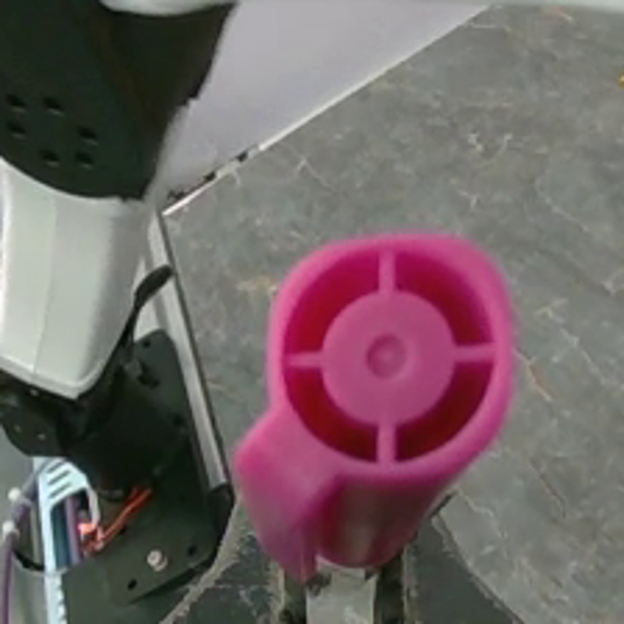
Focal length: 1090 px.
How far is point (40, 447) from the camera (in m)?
0.594
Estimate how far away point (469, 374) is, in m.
0.078
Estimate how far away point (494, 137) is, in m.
0.709
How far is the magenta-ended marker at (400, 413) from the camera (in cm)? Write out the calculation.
Actual size: about 1.6 cm
Endpoints: (268, 379), (495, 438)
Size in the image = sqrt((495 - 268)^2 + (438 - 379)^2) = 235 px
Depth = focal length * actual size / size in the image = 1090 * 1.6 / 235 = 7.4 cm
